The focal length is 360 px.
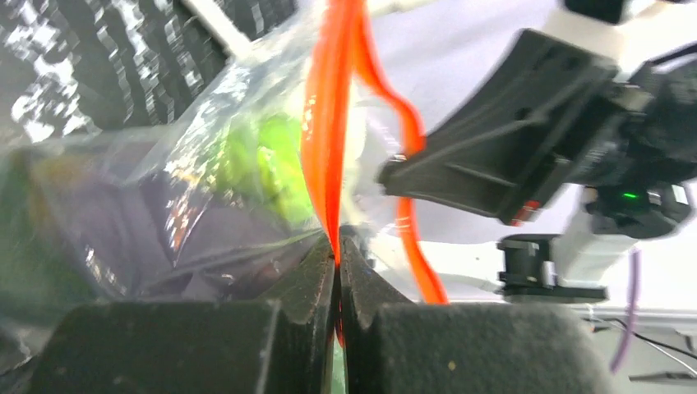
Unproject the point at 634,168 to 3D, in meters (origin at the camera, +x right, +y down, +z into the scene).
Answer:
(0.197, -0.021, 0.236)

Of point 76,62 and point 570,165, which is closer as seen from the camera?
point 570,165

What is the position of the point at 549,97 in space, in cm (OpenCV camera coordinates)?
(10.4, -5.2, 17.6)

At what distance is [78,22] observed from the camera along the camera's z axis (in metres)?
0.35

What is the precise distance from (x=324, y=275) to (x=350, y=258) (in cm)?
1.7

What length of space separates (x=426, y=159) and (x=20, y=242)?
33.9 centimetres

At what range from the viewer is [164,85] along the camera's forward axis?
0.43m

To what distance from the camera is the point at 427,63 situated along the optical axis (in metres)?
0.70

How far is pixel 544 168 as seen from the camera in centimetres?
19.5

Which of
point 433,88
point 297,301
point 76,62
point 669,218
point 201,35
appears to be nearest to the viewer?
point 297,301

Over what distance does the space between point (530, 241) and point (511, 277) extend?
5.8 cm

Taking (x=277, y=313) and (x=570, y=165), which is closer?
(x=277, y=313)

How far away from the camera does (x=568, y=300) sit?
17.89 inches

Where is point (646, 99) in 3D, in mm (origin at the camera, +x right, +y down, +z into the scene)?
(152, -50, 175)

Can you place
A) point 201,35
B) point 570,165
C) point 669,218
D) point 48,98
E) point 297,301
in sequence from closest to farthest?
point 297,301 → point 570,165 → point 669,218 → point 48,98 → point 201,35

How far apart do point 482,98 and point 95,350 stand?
20.4 cm

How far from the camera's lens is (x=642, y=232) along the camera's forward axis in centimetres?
27.1

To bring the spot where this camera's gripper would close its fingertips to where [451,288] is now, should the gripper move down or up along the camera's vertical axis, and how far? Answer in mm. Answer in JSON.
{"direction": "down", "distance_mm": 110}

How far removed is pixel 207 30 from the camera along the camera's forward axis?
0.50 m

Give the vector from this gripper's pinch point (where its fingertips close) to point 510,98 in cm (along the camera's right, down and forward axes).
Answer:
(9.2, -7.2, 3.8)

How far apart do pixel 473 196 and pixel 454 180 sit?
0.065ft

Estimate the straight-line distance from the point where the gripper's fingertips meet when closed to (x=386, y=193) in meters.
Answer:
0.06

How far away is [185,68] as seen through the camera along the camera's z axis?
46.2 cm

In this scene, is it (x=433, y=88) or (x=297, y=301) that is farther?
(x=433, y=88)

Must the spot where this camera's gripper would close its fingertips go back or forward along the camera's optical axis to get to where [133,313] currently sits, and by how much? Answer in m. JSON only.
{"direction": "back", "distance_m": 0.116}

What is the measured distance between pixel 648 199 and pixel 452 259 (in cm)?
27.5

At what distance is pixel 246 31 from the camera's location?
0.58m
